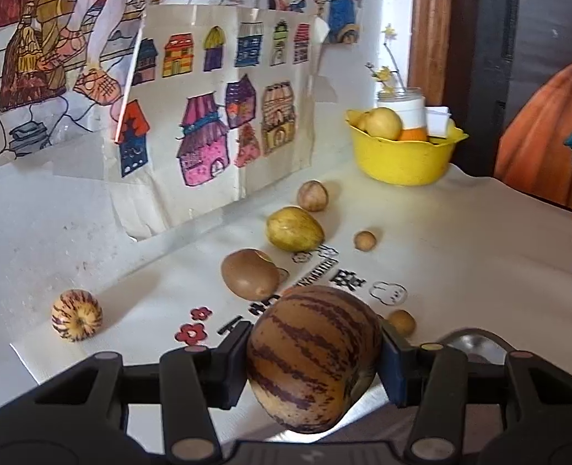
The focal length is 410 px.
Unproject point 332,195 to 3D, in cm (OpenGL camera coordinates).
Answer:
(7.5, 6.0, -66.1)

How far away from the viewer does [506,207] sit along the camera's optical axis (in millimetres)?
629

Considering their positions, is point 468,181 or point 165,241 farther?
point 468,181

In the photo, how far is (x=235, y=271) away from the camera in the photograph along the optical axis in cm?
41.5

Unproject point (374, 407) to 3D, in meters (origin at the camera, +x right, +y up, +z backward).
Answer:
(0.068, -0.139, -0.298)

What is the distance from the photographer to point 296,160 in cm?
65.9

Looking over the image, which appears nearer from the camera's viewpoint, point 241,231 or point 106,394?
point 106,394

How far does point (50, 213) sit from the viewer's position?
1.203 feet

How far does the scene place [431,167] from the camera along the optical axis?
0.65 metres

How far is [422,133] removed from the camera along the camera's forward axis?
2.154 ft

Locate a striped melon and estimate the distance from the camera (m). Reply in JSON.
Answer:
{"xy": [312, 357], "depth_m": 0.115}

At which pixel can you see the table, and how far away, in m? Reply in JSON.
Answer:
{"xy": [475, 235], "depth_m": 0.548}

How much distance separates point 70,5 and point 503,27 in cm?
87.1

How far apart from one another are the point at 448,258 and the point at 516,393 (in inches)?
18.07

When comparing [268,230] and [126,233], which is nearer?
[126,233]

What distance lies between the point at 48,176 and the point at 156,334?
191mm

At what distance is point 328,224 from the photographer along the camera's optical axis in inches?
22.82

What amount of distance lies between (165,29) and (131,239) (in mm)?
241

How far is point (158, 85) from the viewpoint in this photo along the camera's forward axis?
0.41 metres
